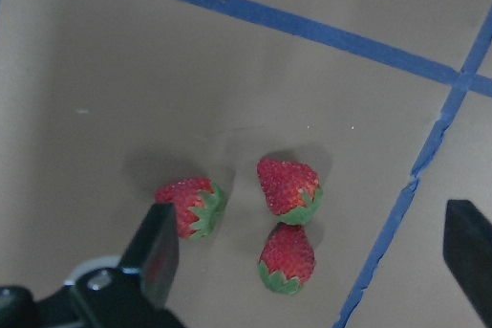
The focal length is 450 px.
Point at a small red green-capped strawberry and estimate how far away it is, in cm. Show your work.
Pixel: (198, 198)
Edges: (179, 181), (211, 230)
Span in the image = √((211 - 179)² + (230 - 181)²) = 59 px
Actual span ≈ 3.0 cm
Depth = focal length × actual span / span in the image = 450 × 3.0 / 59 = 22.9 cm
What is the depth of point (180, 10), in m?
0.214
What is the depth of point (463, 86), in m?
0.248
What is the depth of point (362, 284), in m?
0.290
